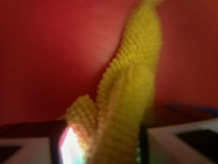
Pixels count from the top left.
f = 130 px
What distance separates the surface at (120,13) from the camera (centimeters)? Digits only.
7.5

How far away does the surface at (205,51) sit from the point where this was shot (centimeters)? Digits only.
8.4

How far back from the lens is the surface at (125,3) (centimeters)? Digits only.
7.4

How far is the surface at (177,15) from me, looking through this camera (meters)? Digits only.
0.079

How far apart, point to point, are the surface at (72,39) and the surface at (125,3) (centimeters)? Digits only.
3.8

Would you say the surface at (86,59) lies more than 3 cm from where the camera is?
Yep

